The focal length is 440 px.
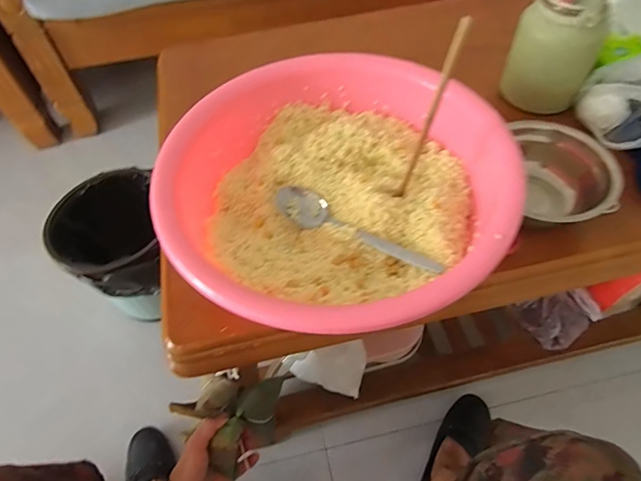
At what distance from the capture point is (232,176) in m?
0.530

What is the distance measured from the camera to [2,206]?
136.3 cm

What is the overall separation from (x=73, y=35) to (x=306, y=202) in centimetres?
94.8

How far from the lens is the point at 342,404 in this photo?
0.765 meters

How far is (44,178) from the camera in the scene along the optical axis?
4.379 feet

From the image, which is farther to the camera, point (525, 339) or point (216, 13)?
point (216, 13)

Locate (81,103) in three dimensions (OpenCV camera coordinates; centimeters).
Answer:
(-68.0, -38.9, 126.4)

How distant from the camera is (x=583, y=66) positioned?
55.4 cm

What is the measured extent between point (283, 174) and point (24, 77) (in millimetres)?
1045

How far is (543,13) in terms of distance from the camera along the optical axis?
1.788 ft

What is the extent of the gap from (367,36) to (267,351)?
588mm

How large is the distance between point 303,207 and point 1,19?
1.013m

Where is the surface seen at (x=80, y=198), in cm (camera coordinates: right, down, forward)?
(-44.7, -7.8, 82.9)

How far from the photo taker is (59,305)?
1.423 m

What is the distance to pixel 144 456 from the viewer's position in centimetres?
77.2

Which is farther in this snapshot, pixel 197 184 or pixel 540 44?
pixel 540 44

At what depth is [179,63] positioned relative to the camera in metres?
0.754

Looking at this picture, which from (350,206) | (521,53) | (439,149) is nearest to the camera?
(350,206)

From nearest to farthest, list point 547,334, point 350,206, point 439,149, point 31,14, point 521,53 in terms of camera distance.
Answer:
1. point 350,206
2. point 439,149
3. point 521,53
4. point 547,334
5. point 31,14

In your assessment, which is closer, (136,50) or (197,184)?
(197,184)

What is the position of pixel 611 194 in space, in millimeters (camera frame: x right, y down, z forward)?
(306, -48, 469)

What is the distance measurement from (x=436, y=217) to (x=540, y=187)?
0.634ft

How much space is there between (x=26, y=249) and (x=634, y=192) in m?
1.581
